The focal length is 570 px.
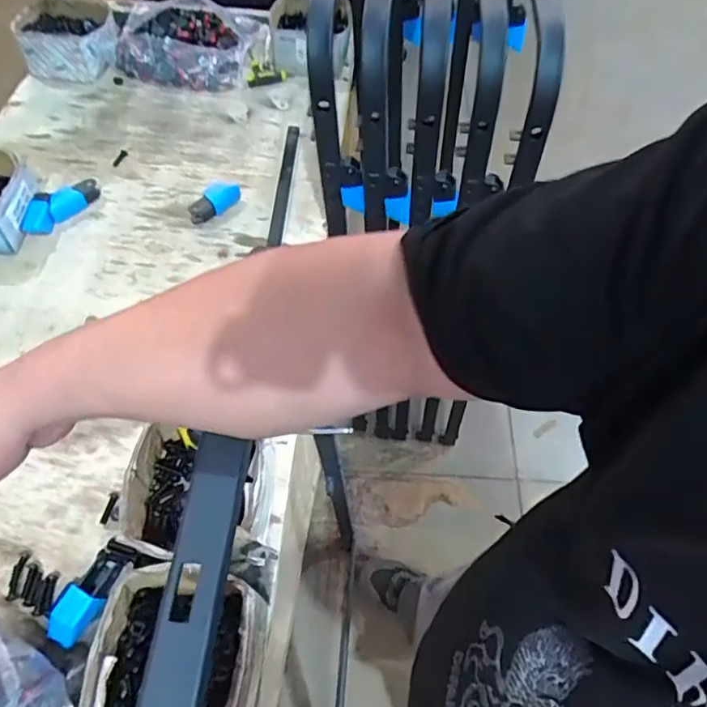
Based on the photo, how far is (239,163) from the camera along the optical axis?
1055 mm

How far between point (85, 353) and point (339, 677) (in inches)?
46.11

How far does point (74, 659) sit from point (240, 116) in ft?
3.30

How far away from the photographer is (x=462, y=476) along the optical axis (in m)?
1.49

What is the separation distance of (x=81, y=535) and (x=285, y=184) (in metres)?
0.67

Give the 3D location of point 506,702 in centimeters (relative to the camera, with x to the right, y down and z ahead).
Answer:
(7.3, 16.7, 27.8)

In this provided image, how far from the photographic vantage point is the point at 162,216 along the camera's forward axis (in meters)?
0.96

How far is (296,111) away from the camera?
1167mm

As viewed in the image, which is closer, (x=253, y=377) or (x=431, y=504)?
(x=253, y=377)

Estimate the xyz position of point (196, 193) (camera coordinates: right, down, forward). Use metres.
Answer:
(-0.280, -0.285, 0.999)

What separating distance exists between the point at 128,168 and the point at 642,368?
1.04 meters

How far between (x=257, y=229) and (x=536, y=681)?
2.596 feet

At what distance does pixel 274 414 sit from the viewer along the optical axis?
32.8 cm

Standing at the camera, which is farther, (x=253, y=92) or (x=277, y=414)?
(x=253, y=92)

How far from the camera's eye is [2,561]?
2.062 feet

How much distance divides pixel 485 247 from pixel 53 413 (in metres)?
0.26

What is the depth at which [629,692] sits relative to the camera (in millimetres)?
222

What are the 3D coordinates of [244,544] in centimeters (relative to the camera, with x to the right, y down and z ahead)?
(-10.1, 17.6, 53.0)

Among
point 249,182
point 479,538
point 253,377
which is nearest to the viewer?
point 253,377

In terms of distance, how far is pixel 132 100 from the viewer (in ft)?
4.01

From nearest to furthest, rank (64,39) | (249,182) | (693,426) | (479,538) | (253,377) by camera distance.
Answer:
(693,426) → (253,377) → (249,182) → (64,39) → (479,538)

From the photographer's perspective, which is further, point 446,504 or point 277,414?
point 446,504

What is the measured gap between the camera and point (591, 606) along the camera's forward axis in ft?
0.82
